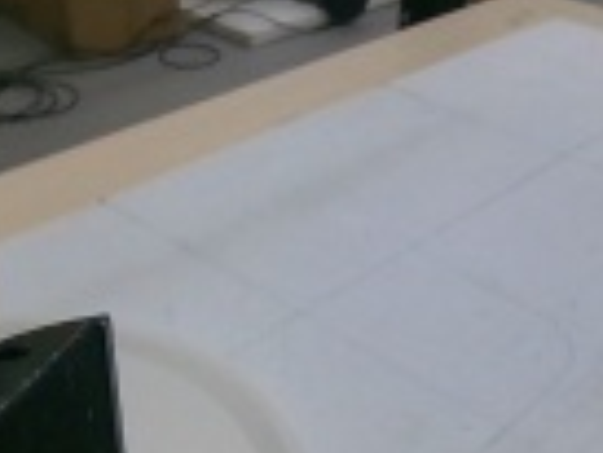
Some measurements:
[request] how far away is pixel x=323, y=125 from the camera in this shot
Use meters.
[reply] 0.537
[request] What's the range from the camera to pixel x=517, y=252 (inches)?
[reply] 16.8
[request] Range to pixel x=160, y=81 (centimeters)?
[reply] 219.4
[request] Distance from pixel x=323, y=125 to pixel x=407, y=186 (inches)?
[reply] 3.1
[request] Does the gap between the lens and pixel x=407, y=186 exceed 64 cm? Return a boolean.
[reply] False
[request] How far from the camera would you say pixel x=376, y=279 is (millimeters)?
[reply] 407
